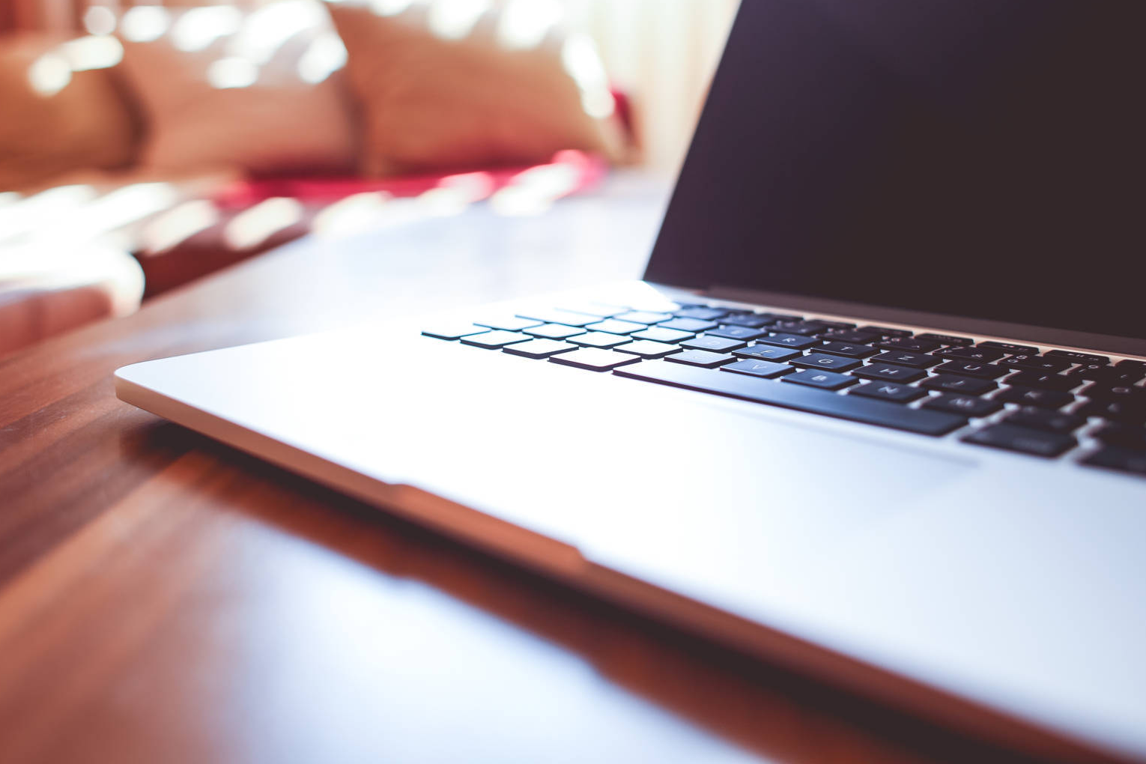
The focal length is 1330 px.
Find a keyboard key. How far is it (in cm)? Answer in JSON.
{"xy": [797, 396], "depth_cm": 29.0}
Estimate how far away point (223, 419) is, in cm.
29.0
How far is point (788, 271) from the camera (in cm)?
37.2
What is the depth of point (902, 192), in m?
0.362
